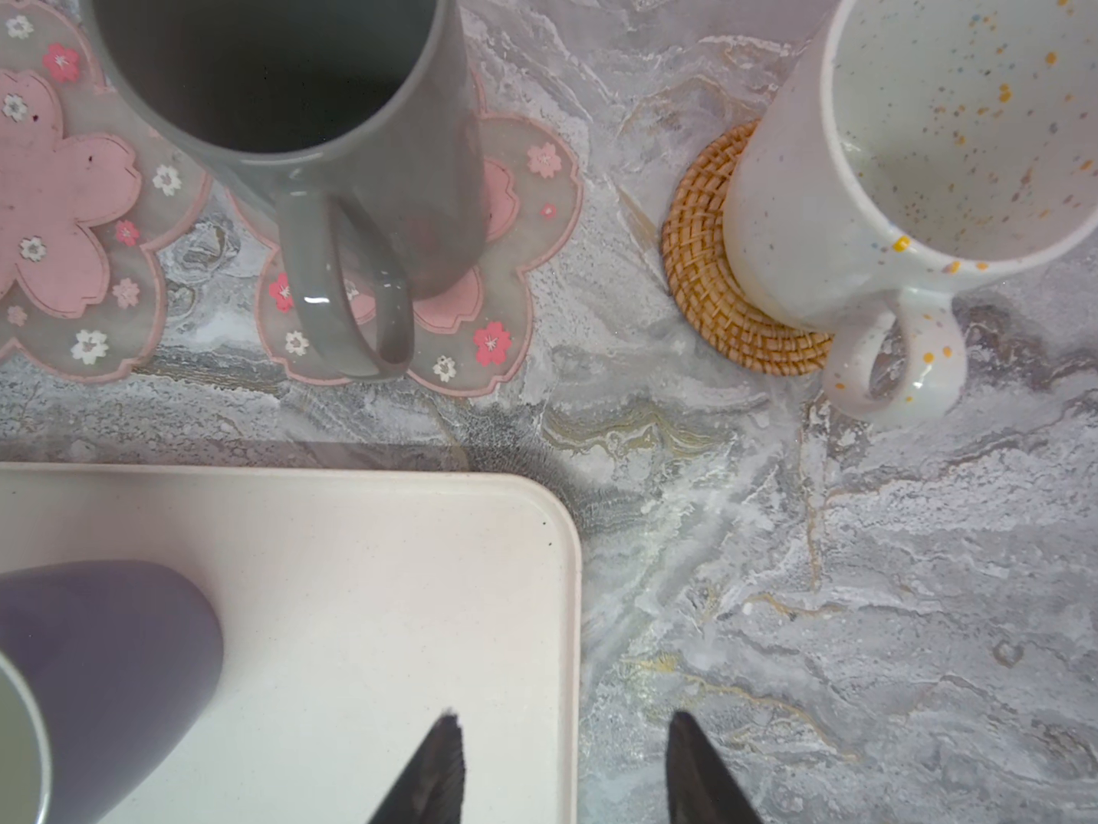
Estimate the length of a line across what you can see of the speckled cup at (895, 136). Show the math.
Real size ≈ 8.3 cm
Edge pixels: (800, 60), (1049, 260)
Apparent size = √((1049 − 800)² + (260 − 60)²) = 319 px
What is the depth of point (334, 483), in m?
0.223
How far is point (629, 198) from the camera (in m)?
0.234
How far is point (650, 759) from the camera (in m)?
0.233
